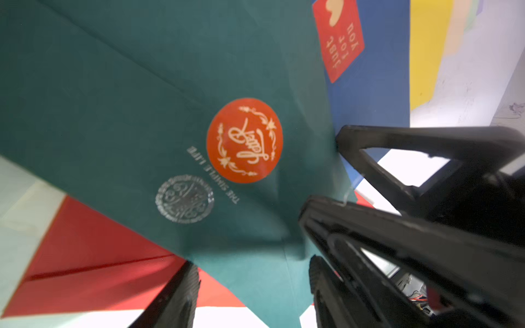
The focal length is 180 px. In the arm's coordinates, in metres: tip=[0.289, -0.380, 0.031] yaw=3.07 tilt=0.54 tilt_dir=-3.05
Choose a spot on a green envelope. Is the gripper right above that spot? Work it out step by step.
Green envelope: at (142, 99)
Spot straight below the gripper: (250, 251)
Offset right in the image ≈ -0.037 m
Offset up in the image ≈ 0.078 m
Image right, in the arm's axes = (cos(yaw), sin(yaw)) = (cos(3.07), sin(3.07)) = (-0.997, 0.072)
Image up, in the arm's axes = (-sin(yaw), cos(yaw)) = (-0.072, -0.997)
Move = offset right × image right + offset up × image up = -0.037 × (-0.997, 0.072) + 0.078 × (-0.072, -0.997) = (0.031, -0.080) m
New position = tip + move = (0.289, -0.380) + (0.031, -0.080) = (0.320, -0.460) m
Distance to move = √(0.031² + (-0.080)²) = 0.086 m
Lined up (within 0.02 m)? 0.086 ≥ 0.02, so no
